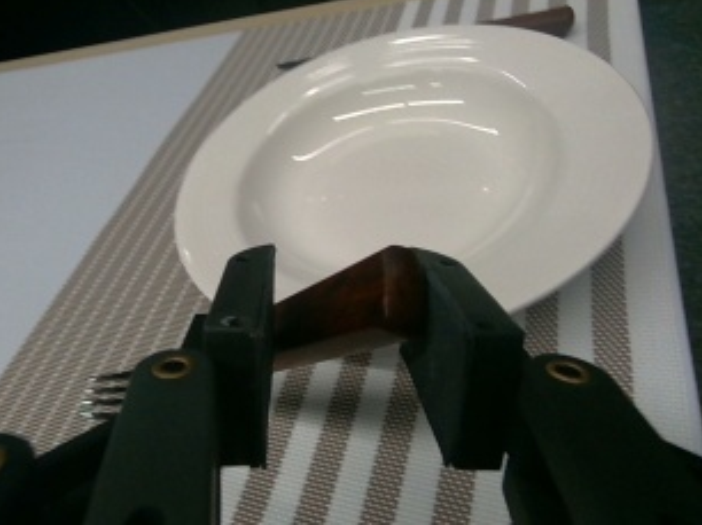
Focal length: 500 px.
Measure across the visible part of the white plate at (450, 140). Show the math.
Actual size ~ 21.1 cm
Edge pixels: (196, 154), (648, 176)
Apparent size = sqrt((648 - 196)**2 + (176 - 154)**2) = 453 px
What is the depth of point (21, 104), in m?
0.524
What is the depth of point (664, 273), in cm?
19.1
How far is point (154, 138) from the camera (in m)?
0.384
